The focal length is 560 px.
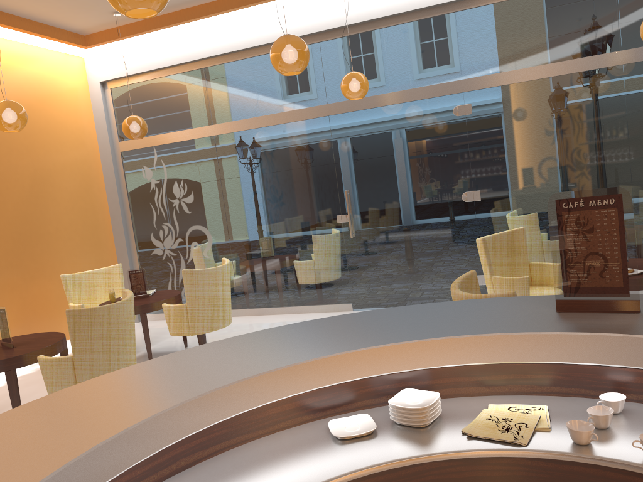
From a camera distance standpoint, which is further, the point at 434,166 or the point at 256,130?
the point at 256,130

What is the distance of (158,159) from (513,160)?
4.72 metres

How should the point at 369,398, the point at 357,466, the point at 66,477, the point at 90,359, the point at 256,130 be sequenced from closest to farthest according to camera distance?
the point at 66,477
the point at 357,466
the point at 369,398
the point at 90,359
the point at 256,130

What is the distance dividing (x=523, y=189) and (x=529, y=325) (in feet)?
15.9

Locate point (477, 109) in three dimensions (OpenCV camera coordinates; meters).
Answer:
(1.78, -1.50, 6.37)

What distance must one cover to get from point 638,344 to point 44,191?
23.2 ft

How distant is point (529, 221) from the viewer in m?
6.34

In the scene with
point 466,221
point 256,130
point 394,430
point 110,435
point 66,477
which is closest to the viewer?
point 66,477

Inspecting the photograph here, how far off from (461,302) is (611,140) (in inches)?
184

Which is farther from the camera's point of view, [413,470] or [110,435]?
[413,470]

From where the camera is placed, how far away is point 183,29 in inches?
285

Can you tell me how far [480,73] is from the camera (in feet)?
20.7

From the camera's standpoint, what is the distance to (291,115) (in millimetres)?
7094

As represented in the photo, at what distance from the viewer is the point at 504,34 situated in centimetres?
617

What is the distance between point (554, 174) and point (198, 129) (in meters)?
4.55

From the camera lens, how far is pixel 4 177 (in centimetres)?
651

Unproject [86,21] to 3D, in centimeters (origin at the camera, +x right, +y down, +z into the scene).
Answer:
(-288, -269, 682)

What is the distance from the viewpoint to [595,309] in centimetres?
189

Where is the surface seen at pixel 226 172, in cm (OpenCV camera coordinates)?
(-128, -93, 751)

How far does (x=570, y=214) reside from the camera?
189 centimetres

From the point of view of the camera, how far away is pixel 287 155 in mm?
7193

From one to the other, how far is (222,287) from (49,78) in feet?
13.2

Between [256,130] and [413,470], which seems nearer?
[413,470]
